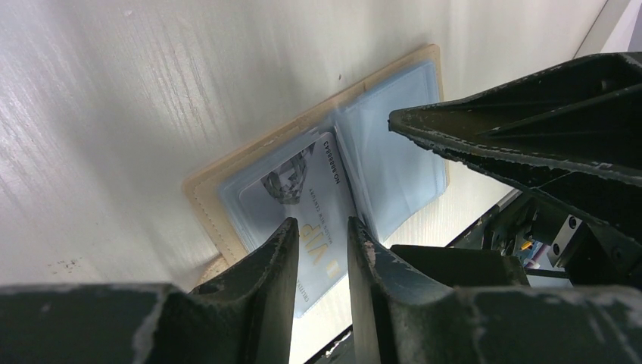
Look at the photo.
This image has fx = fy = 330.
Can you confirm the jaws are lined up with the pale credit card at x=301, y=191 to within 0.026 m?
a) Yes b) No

a

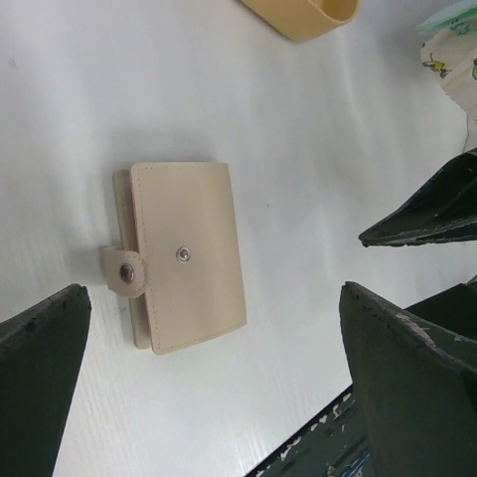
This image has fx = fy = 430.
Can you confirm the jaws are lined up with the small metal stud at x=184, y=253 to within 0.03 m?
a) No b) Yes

a

